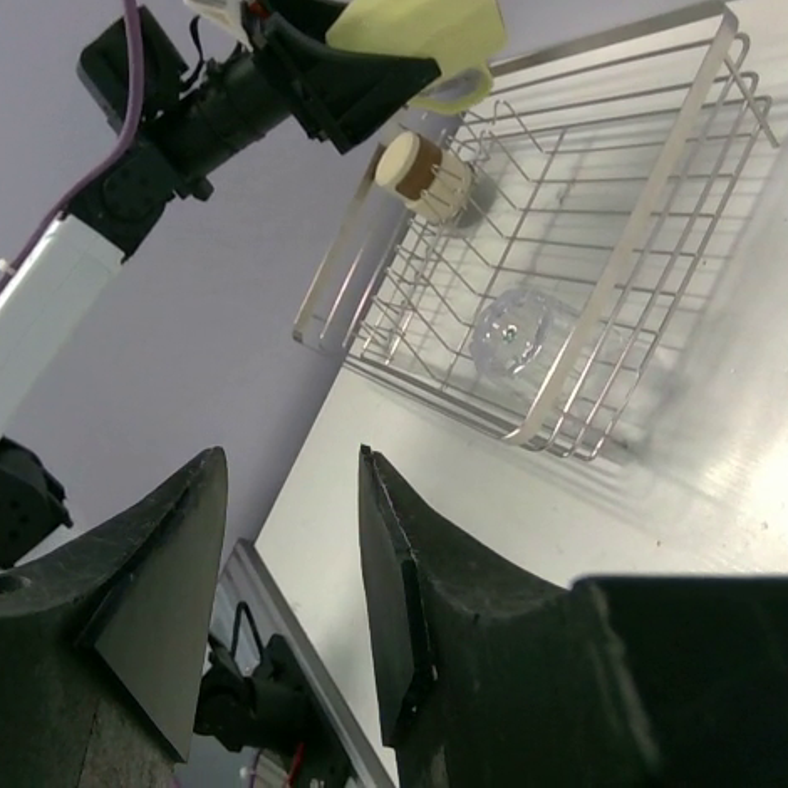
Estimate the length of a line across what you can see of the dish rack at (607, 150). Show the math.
Physical size ≈ 35.5 cm
Edges: (451, 417), (640, 22)
Apparent size = √((640 − 451)² + (417 − 22)²) = 438 px
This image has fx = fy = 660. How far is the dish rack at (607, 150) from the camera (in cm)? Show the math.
Distance = focal length × physical size / apparent size = 660 × 35.5 / 438 = 53.5 cm
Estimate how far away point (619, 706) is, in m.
0.030
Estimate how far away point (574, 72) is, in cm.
65.9
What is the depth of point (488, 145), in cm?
76.2
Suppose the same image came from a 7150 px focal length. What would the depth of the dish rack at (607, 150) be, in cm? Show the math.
Distance = focal length × physical size / apparent size = 7150 × 35.5 / 438 = 579.5 cm
